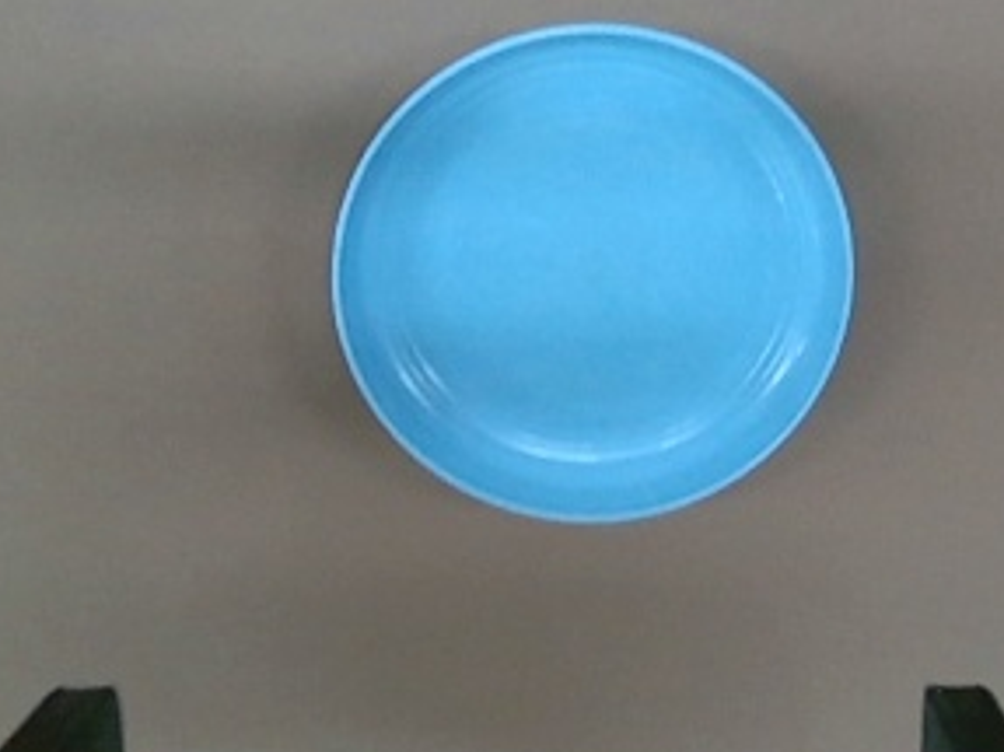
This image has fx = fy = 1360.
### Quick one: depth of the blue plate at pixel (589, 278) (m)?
0.536

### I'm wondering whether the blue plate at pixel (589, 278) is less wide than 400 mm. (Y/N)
Y

